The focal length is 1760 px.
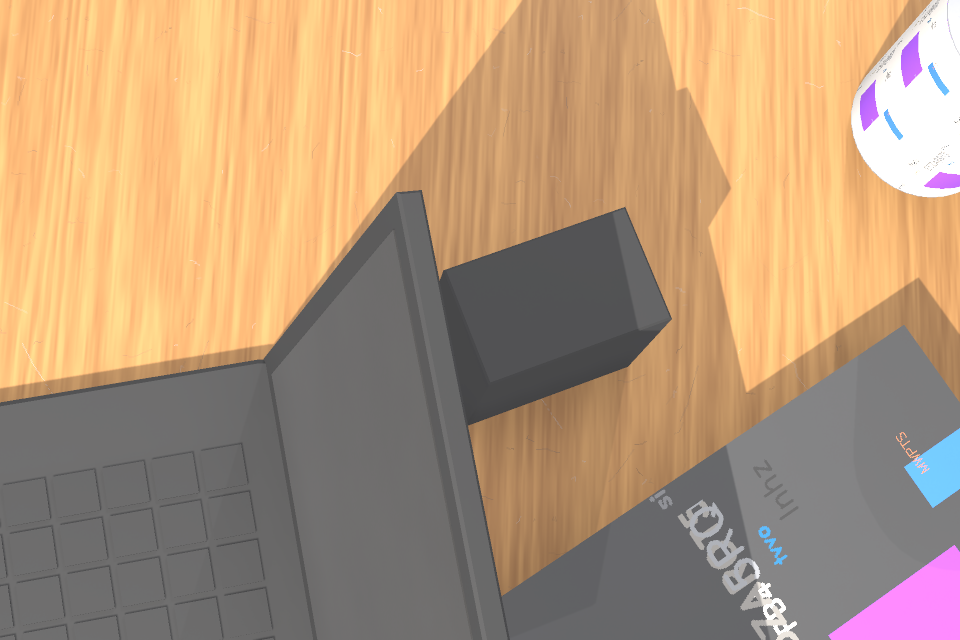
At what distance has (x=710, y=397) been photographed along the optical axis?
2.392 ft

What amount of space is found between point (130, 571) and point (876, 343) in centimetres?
30.8

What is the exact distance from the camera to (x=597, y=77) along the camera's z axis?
2.483 feet

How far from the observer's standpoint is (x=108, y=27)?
2.420 ft

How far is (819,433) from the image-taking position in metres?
0.697

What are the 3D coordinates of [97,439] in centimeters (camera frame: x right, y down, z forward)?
(-14.9, 4.6, 68.5)

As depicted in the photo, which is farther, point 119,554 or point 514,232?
point 514,232

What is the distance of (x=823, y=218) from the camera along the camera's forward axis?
2.471 feet

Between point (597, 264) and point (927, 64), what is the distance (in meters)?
0.152

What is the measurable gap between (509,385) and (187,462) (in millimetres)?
133

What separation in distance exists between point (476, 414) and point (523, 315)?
68 millimetres

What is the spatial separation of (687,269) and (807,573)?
13.9 cm

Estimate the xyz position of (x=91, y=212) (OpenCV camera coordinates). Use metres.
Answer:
(-0.158, -0.044, 0.718)

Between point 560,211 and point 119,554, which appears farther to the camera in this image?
point 560,211

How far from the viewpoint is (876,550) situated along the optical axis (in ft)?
2.259

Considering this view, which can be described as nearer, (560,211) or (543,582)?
(543,582)

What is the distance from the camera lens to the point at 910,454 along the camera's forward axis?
699 millimetres

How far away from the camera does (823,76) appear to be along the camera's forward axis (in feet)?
2.523

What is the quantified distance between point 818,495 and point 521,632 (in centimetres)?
13.0

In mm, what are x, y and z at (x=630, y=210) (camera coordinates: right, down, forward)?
(64, -46, 744)

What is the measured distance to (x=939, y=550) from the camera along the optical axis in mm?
691
